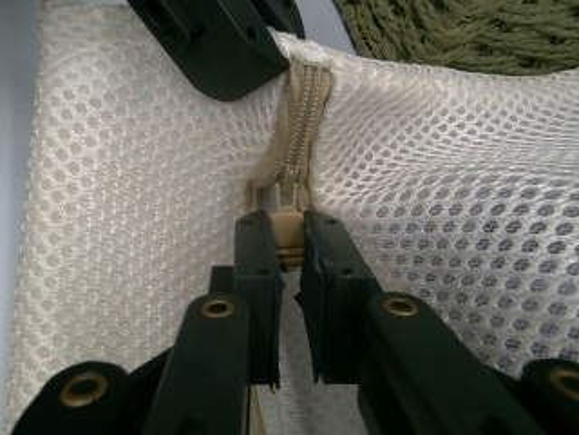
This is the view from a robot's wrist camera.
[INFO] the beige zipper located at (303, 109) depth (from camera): 9 cm.
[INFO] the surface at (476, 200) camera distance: 9 cm.
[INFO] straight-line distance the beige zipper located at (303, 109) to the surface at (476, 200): 4 cm.
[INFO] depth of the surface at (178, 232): 10 cm.
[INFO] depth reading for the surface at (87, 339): 10 cm.
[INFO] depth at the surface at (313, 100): 9 cm.
